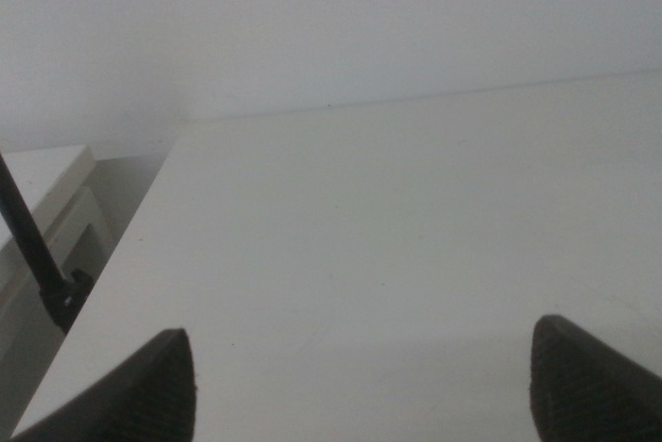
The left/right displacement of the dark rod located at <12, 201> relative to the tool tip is 27.0 cm left.
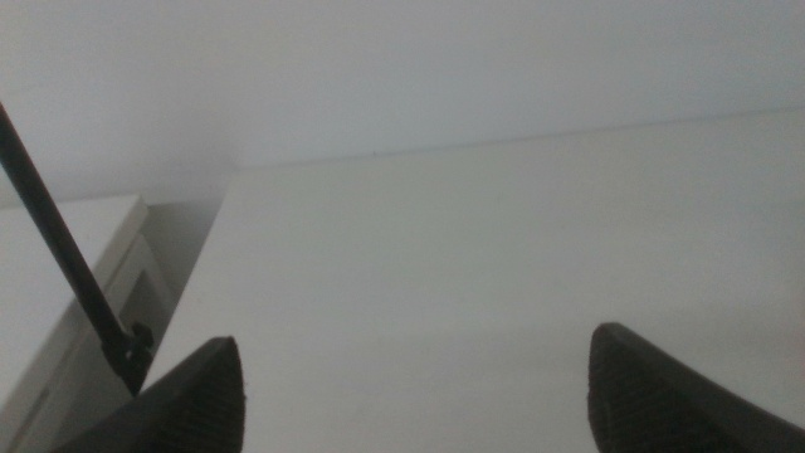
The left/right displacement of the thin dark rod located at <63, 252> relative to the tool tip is 28.0 cm left.
